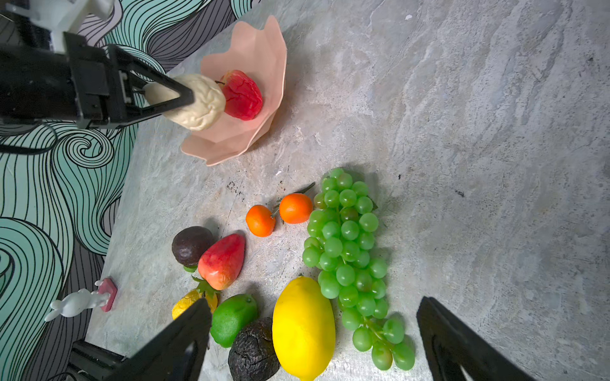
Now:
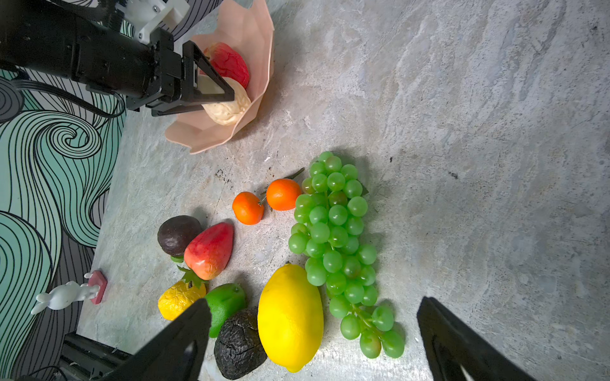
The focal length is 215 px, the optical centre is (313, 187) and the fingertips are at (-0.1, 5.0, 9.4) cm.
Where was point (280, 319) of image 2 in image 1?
[295, 330]
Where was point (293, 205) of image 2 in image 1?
[305, 219]
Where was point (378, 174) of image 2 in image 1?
[387, 190]
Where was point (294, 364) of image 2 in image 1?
[307, 374]
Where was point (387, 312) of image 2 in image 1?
[397, 325]
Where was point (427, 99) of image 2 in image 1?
[433, 120]
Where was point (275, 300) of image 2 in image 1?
[290, 311]
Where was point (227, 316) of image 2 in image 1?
[241, 326]
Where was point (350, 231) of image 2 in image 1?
[362, 246]
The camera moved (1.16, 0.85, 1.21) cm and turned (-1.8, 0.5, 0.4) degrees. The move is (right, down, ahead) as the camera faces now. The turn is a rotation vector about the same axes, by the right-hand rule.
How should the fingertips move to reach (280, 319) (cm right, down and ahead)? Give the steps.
Match in image 1: (295, 330)
Lens distortion: small
Corrected for the turn = (295, 330) rotated by (1.8, -0.5, -0.4) degrees = (294, 321)
Parallax in x = 294 - 280 = 14 px
Pixels from centre = 294 - 313 = -19 px
Depth = (focal length * move right - pixels from centre * move ahead) / parallax = (215 * 1.16 - (-19) * 1.21) / 14 = (249.4 - (-22.99)) / 14 = 272.39 / 14 = 19.5 cm
Right of the camera ~ -3.0 cm
Down from the camera ~ 11.3 cm
Offset = (right, down, depth) - fingertips = (-3.0, 11.3, 19.5) - (-0.1, 5.0, 9.4) = (-2.9, 6.3, 10.1) cm
Would closing now pinch that exact spot? no
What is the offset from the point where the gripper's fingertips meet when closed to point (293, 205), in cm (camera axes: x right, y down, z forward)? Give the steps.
Match in image 1: (305, 219)
Lens distortion: small
Corrected for the turn = (305, 219) rotated by (1.8, -0.5, -0.4) degrees = (303, 212)
Parallax in x = 303 - 293 = 10 px
Pixels from centre = 303 - 313 = -10 px
Depth = (focal length * move right - pixels from centre * move ahead) / parallax = (215 * 1.16 - (-10) * 1.21) / 10 = (249.4 - (-12.1)) / 10 = 261.5 / 10 = 26.1 cm
Right of the camera = (x - centre x) * depth / focal length = (293 - 313) * 26.1 / 215 = -2.4 cm
Down from the camera = (y - centre y) * depth / focal length = (205 - 187) * 26.1 / 215 = 2.2 cm
Offset = (right, down, depth) - fingertips = (-2.4, 2.2, 26.1) - (-0.1, 5.0, 9.4) = (-2.3, -2.8, 16.7) cm
Would closing now pinch that exact spot? no
